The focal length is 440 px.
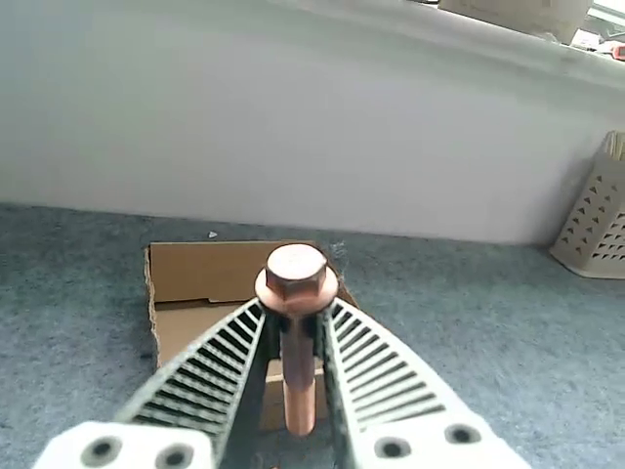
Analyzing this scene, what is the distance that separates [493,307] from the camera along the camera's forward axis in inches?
19.35

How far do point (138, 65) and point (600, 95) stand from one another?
1.775 feet

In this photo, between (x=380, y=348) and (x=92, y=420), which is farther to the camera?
(x=92, y=420)

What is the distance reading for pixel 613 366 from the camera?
447mm

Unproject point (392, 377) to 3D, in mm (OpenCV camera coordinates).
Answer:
(17, 30, 92)

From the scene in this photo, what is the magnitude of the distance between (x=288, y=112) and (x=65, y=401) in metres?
0.329

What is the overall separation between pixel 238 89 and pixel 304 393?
37.2 cm

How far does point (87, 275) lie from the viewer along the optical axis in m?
0.387

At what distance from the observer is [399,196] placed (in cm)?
56.0

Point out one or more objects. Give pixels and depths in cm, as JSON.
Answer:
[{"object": "pale perforated basket", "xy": [595, 220], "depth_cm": 59.6}, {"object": "copper bolt", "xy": [296, 293], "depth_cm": 11.3}]

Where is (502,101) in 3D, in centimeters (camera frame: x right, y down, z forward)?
(22.4, -15.7, 52.3)

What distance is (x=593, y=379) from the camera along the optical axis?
42.2cm

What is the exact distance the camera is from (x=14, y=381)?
0.286 metres

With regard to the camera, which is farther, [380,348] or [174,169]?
[174,169]

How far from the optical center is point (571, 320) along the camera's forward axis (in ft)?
1.660

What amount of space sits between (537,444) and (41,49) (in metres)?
0.525

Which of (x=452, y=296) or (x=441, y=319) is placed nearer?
(x=441, y=319)

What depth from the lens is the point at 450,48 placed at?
0.474 metres
